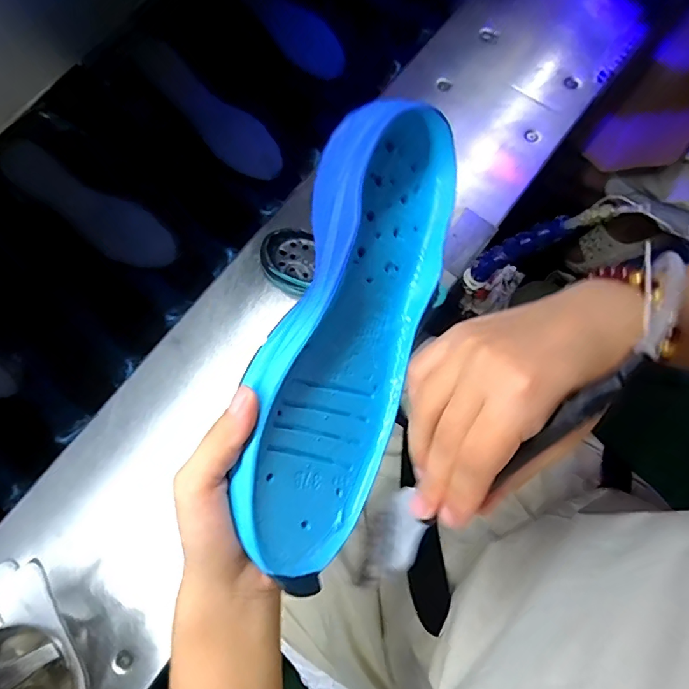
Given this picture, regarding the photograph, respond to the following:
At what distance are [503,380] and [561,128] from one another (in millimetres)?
598

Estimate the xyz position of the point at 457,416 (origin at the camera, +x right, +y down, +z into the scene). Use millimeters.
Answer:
(49, 32, 204)

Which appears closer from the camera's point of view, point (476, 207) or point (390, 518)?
point (390, 518)

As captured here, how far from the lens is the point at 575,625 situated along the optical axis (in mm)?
214

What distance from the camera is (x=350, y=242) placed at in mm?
231

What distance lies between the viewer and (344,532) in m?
0.258

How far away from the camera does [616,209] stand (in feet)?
1.345

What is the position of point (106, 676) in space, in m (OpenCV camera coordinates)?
(-0.244, 0.340, 0.476)

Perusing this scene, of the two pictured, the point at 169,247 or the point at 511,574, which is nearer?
the point at 511,574

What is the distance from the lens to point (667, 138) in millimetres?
737

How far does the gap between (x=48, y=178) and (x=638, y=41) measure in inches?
33.37

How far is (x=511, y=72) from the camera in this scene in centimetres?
67.4

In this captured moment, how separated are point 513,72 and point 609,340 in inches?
24.75

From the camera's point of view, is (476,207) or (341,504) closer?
(341,504)

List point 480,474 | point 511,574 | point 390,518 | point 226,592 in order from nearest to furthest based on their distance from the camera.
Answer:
point 480,474
point 226,592
point 390,518
point 511,574

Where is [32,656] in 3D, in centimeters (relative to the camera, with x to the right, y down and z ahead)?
(-28.8, 28.9, 43.0)

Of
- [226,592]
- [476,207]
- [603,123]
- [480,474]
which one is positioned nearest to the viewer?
[480,474]

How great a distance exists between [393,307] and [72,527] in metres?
0.457

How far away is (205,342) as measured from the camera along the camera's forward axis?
557 millimetres

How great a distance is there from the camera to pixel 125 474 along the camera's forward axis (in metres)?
0.526

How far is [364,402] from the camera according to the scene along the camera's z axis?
0.279 meters

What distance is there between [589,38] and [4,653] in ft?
3.417

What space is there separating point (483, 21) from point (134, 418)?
737 mm
